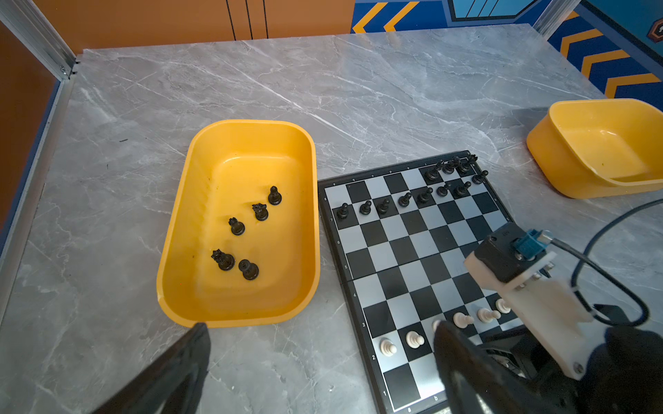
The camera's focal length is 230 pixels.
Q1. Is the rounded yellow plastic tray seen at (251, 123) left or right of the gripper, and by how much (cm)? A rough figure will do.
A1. Left: 10 centimeters

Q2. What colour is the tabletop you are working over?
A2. Grey with white veining

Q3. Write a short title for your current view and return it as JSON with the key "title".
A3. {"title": "Robot Workspace with a Chessboard and Yellow Bins"}

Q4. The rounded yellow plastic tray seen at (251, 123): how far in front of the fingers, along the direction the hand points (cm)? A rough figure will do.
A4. 28 centimeters

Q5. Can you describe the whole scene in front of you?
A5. A chessboard with dark and light pieces sits on a marble-patterned table, next to a yellow bin holding a few black pieces. Another yellow bin stands on the far right, and a robotic gripper with a cable reaches over the near part of the board. Orange and blue panels with chevron stripes border the table.

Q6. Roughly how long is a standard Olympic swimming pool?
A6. 50 metres

